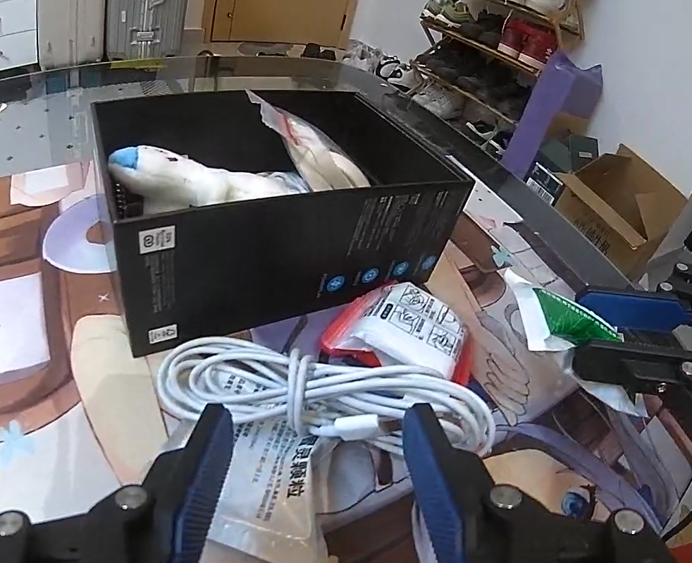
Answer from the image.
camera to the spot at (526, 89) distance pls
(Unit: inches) I'd estimate 58.3 in.
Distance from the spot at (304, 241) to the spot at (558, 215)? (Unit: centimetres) Close to 34.3 cm.
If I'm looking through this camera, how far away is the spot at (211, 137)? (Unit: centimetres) The camera is 24.1 cm from the spot at (211, 137).
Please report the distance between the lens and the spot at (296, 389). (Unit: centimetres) Maybe 14.5 cm.
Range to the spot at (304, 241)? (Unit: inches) Close to 7.2 in.
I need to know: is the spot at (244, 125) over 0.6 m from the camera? no
